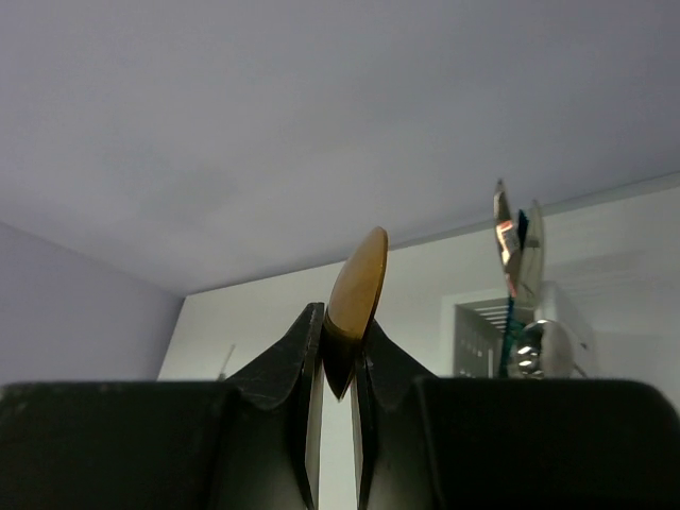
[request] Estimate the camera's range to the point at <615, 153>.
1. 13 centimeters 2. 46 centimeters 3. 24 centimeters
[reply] 2
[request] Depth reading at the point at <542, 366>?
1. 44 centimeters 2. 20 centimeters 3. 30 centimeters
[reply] 3
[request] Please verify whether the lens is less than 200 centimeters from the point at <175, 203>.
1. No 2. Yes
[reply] 2
